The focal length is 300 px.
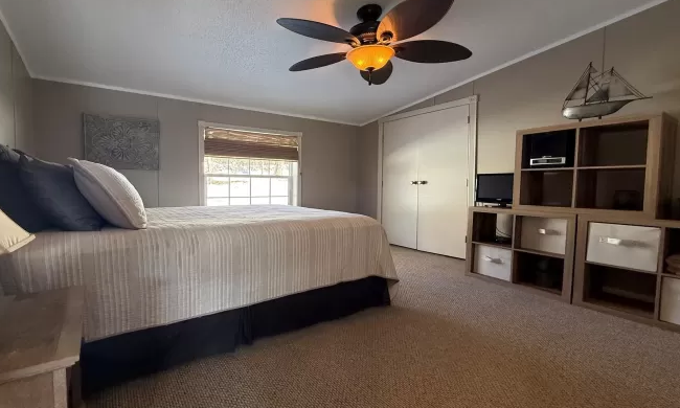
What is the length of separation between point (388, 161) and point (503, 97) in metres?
1.77

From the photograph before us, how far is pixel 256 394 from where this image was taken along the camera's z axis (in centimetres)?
133

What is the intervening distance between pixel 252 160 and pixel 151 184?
51.6 inches

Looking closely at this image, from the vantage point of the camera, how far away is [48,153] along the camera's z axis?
2.83 meters

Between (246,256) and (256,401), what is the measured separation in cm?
67

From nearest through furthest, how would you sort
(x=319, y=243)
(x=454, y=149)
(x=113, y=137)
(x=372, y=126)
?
(x=319, y=243) → (x=113, y=137) → (x=454, y=149) → (x=372, y=126)

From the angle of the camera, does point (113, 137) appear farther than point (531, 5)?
Yes

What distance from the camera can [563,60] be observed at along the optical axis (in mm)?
3056

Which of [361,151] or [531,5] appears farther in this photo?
[361,151]

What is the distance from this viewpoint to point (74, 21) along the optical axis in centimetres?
205

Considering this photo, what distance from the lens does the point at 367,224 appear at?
2233 mm

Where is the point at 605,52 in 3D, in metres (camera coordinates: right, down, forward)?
(2.38, -1.37, 2.83)

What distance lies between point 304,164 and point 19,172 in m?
3.60

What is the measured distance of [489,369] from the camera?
1.61 metres

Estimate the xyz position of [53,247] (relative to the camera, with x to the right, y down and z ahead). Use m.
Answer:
(-1.17, 0.18, 1.15)

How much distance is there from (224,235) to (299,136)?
125 inches

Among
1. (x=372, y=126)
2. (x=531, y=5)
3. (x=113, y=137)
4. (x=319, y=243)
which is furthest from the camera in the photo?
(x=372, y=126)

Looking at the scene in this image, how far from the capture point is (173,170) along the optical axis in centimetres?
351

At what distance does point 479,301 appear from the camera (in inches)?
101

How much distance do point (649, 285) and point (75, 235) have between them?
4.00m

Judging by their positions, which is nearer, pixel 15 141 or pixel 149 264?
pixel 149 264

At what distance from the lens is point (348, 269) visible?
6.91 ft

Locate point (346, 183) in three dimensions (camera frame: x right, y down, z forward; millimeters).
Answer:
(97, -360, 5208)
